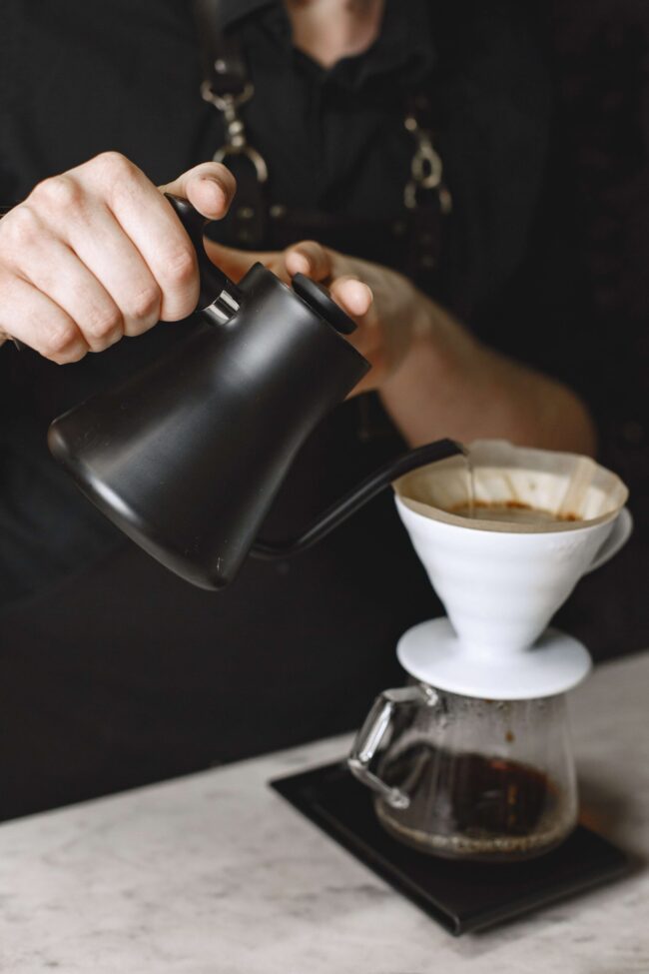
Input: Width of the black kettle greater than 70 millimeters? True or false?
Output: True
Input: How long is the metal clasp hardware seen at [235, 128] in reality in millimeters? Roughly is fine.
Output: 69
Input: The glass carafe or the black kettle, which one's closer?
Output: black kettle
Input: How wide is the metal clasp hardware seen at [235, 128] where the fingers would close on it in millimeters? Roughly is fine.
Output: 28
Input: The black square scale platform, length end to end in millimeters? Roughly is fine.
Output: 189
